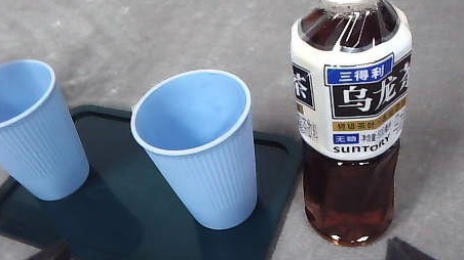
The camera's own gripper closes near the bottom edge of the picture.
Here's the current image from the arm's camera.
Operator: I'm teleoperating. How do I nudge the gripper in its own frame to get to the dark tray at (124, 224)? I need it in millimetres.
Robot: The gripper should go 86 mm to the left, 129 mm down and 230 mm forward.
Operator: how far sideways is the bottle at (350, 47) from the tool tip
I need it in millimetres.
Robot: 57 mm to the right, roughly.
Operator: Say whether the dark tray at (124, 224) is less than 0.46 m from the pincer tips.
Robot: yes
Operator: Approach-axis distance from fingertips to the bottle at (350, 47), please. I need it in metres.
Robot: Looks like 0.115 m.
